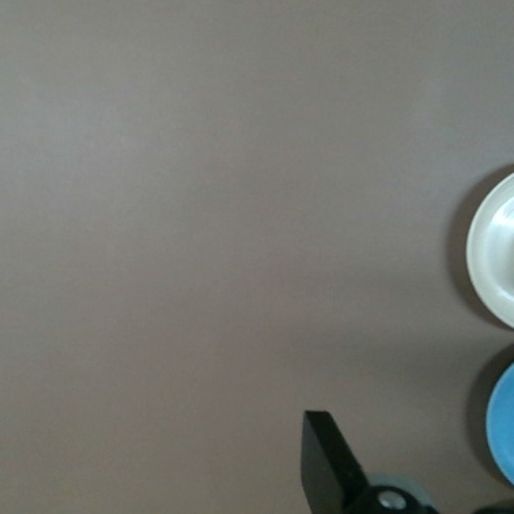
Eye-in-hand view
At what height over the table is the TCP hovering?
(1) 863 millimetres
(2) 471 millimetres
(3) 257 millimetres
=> (2)
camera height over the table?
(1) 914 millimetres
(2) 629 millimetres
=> (2)
